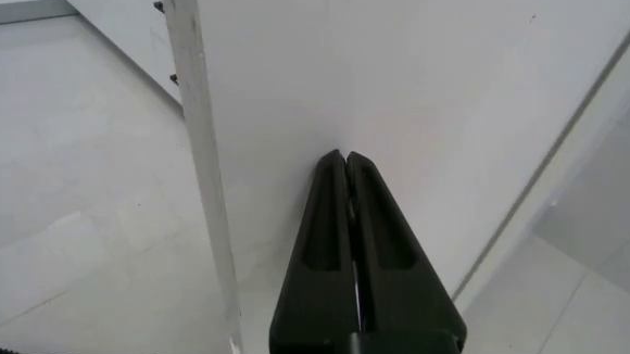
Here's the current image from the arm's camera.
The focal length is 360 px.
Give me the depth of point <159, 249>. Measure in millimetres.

It's 904 millimetres away.

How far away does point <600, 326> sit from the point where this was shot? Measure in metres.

About 0.816 metres.

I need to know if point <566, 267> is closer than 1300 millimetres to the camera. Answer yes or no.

yes

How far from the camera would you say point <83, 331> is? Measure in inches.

Depth: 29.5 inches.

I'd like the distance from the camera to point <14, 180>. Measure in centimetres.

102.6 centimetres or so.

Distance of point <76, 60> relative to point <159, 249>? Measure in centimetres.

Straight line: 110.4 centimetres.

